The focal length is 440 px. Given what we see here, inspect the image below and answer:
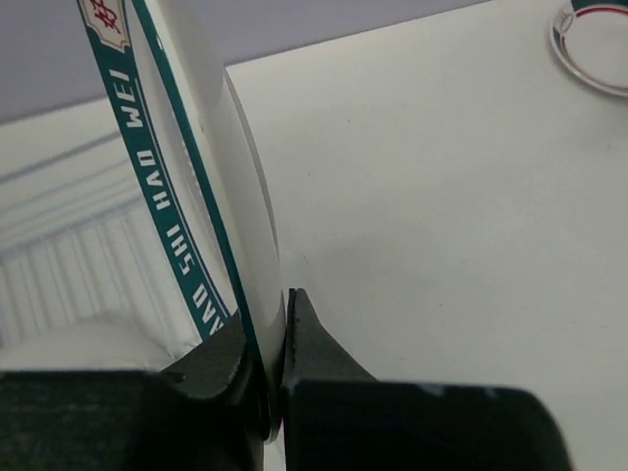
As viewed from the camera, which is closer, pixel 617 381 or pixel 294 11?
pixel 617 381

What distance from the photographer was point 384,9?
63.9cm

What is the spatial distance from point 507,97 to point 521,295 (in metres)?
0.284

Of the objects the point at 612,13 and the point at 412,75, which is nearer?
the point at 412,75

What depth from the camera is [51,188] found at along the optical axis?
0.537 m

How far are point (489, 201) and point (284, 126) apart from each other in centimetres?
28.2

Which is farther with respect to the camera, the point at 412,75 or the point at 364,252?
the point at 412,75

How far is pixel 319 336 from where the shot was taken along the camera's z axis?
0.323 ft

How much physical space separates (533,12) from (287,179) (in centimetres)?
47.9

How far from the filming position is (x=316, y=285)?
0.503 meters

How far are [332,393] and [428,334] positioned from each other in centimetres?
48.1

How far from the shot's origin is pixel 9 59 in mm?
501

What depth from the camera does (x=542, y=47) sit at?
0.659 meters

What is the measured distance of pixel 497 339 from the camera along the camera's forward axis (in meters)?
0.487

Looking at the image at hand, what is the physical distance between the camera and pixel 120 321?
1.562 feet

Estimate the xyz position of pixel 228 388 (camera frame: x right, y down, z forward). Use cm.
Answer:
(-1.3, 2.3, 6.6)

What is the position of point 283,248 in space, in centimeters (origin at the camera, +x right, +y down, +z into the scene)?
(-3.7, 1.5, 51.9)
